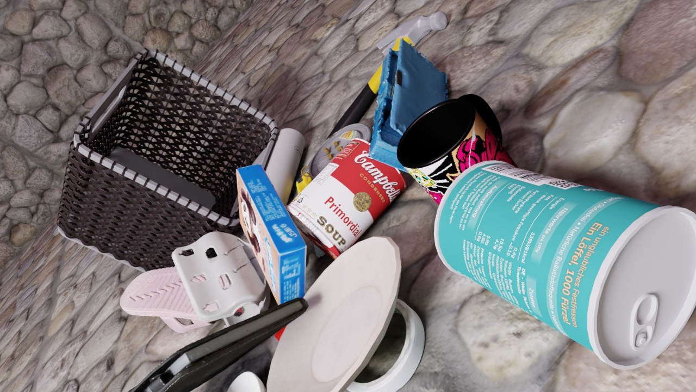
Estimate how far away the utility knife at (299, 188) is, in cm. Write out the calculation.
Edges: (303, 167), (317, 257)
True span across the line of sight ≈ 13.0 cm
Span in pixels = √((317 - 303)² + (257 - 167)²) = 91 px
Focal length ≈ 500 px
Depth = focal length · true span / span in pixels = 500 · 13.0 / 91 = 71.4 cm
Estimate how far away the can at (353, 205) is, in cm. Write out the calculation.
Edges: (391, 166), (315, 245)
True span across the line of sight ≈ 12.8 cm
Span in pixels = √((391 - 315)² + (245 - 166)²) = 110 px
Depth = focal length · true span / span in pixels = 500 · 12.8 / 110 = 58.2 cm
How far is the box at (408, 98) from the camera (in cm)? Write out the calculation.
Edges: (427, 59), (371, 157)
True span across the line of sight ≈ 13.7 cm
Span in pixels = √((427 - 371)² + (157 - 59)²) = 113 px
Depth = focal length · true span / span in pixels = 500 · 13.7 / 113 = 60.6 cm
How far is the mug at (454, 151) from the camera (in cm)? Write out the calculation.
Edges: (403, 166), (497, 118)
True span across the line of sight ≈ 10.2 cm
Span in pixels = √((497 - 403)² + (166 - 118)²) = 106 px
Depth = focal length · true span / span in pixels = 500 · 10.2 / 106 = 48.1 cm
